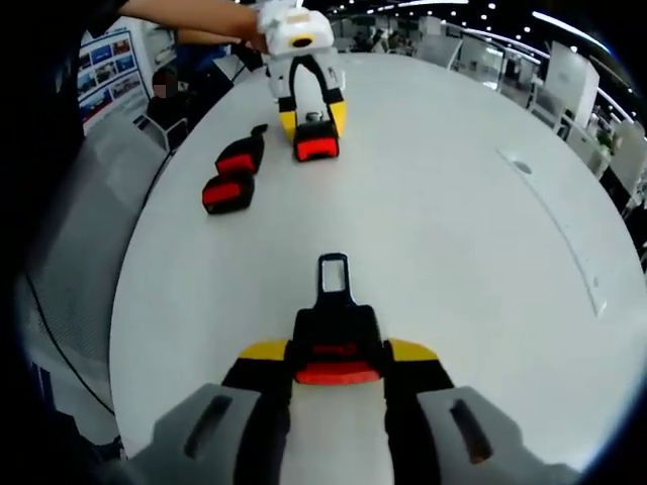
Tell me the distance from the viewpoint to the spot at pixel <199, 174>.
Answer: 25.8 cm.
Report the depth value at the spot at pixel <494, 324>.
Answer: 11.9 cm.
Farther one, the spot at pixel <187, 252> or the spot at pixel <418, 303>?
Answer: The spot at pixel <187, 252>.
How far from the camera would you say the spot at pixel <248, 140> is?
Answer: 23.3 cm.
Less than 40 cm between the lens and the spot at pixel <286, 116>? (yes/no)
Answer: Yes.
